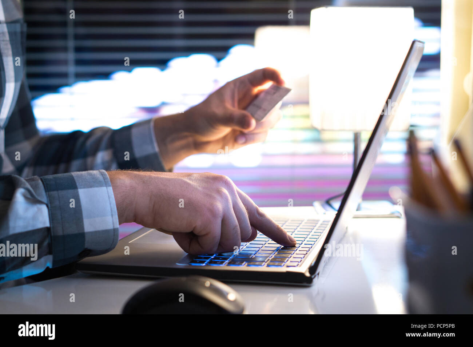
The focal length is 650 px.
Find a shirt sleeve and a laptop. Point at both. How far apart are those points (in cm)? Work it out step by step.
Shirt sleeve: pixel (75, 146), depth ≈ 111.4 cm
Laptop: pixel (260, 250), depth ≈ 75.5 cm
Difference across the image ≈ 33.4 cm
Depth difference = 111.4 - 75.5 = 35.9 cm
Distance = √(difference across the image² + depth difference²) = √(33.4² + 35.9²) = 49.0 cm
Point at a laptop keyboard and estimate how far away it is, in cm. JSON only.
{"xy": [271, 248], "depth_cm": 76.2}
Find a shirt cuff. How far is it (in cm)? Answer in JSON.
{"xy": [80, 215], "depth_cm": 70.9}
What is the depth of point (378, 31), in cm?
107.6
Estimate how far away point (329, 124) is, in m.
1.10
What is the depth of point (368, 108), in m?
1.08
